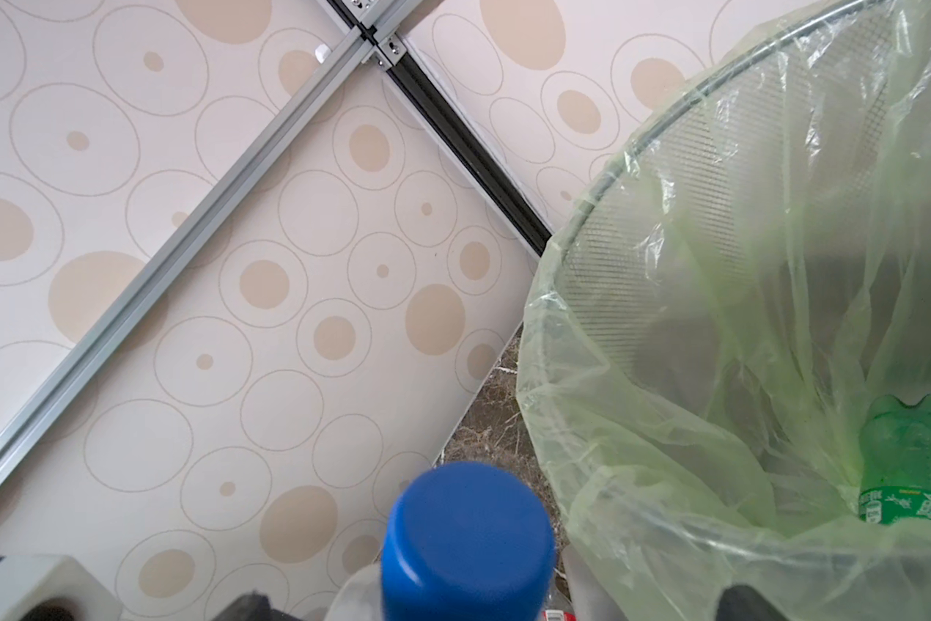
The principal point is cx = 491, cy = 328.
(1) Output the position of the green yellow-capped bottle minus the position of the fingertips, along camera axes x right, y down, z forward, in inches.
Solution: [10.6, 0.6, 8.5]
